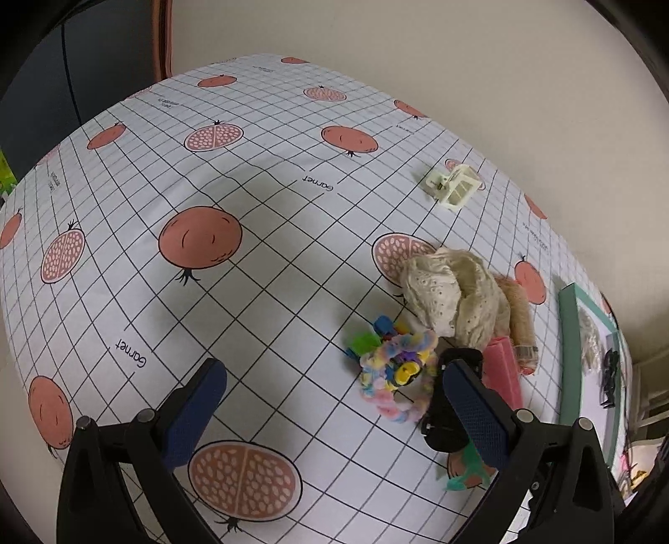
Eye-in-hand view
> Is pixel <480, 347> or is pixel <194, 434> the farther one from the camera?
Pixel <480, 347> is deeper.
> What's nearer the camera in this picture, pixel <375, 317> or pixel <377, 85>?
Pixel <375, 317>, it seems.
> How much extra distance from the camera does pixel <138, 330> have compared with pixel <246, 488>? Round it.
I'd say 2 centimetres.
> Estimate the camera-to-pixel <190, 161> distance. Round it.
21 centimetres from the camera.
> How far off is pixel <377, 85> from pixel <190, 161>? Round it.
They're about 39 centimetres apart.
